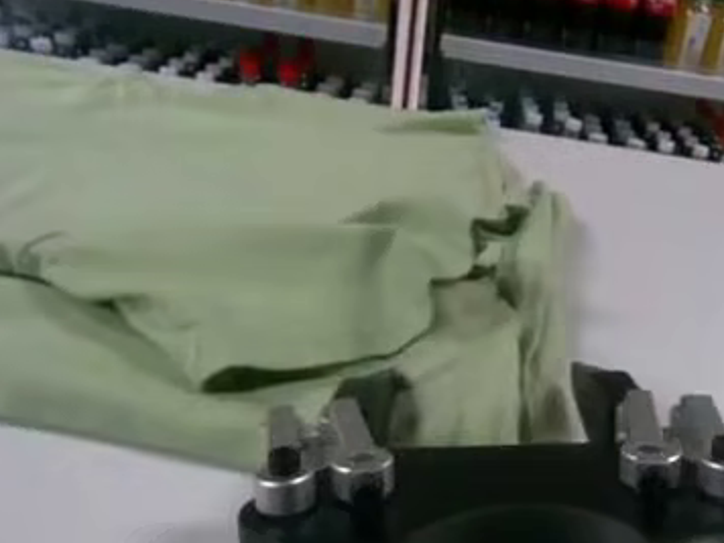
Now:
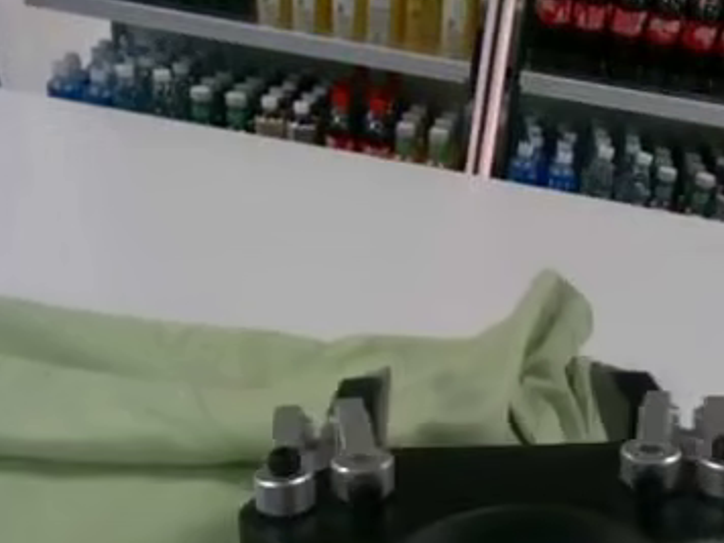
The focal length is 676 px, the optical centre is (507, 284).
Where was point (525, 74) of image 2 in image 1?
[446, 37]
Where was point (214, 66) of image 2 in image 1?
[105, 37]
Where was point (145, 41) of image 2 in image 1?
[23, 12]
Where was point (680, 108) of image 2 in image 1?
[607, 70]
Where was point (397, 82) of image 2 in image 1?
[310, 50]
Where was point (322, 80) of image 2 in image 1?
[228, 51]
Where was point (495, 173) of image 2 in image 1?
hidden
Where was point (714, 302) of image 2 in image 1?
[661, 227]
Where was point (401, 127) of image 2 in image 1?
hidden
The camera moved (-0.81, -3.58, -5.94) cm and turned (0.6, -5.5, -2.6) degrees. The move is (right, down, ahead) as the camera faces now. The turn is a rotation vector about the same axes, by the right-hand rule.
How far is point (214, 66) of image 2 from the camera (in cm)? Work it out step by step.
Same point in image 1: (105, 37)
Lens distortion: small
Without the rotation = (105, 37) rotated by (-0.6, 5.5, 2.6) degrees = (200, 41)
Disparity in y = 41 - 66 = -25 px
Pixels from centre = 41 - 284 = -243 px
Depth = (focal length · move down - pixels from centre · move ahead) / disparity = (676 · (-3.58) - (-243) · (-5.94)) / (-25) = (-2420.08 - 1443.42) / (-25) = -3863.5 / (-25) = 154.5 cm
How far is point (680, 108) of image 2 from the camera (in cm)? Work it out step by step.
Same point in image 1: (607, 70)
Lens distortion: small
Without the rotation = (607, 70) rotated by (-0.6, 5.5, 2.6) degrees = (684, 80)
Disparity in y = 80 - 108 = -28 px
Pixels from centre = 80 - 284 = -204 px
Depth = (focal length · move down - pixels from centre · move ahead) / disparity = (676 · (-3.58) - (-204) · (-5.94)) / (-28) = (-2420.08 - 1211.76) / (-28) = -3631.84 / (-28) = 129.7 cm
